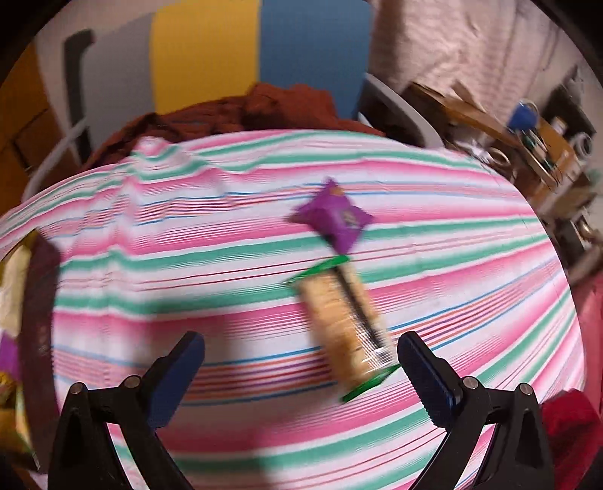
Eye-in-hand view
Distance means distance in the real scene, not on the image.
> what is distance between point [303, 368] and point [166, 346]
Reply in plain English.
Measured point to point, point [303, 368] and point [166, 346] are 10.9 centimetres apart.
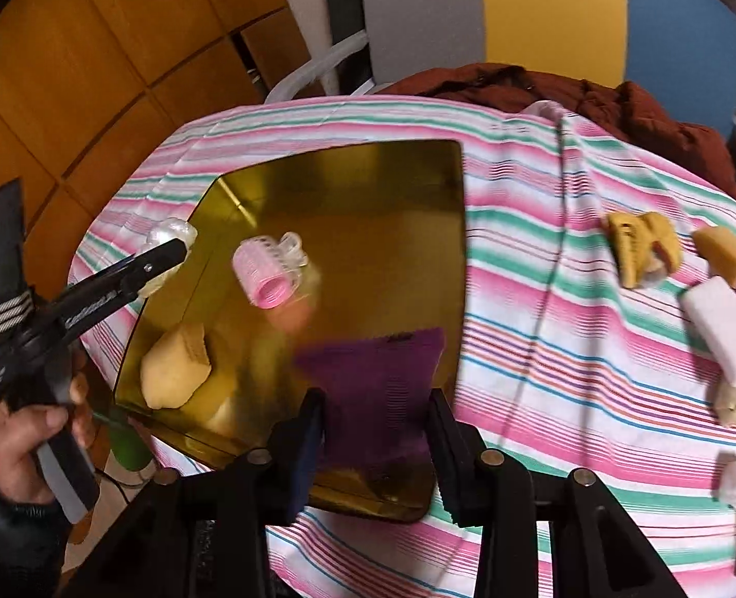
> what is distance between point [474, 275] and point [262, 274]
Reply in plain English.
Measured point to point, point [474, 275] and point [262, 274] are 16.2 centimetres apart.
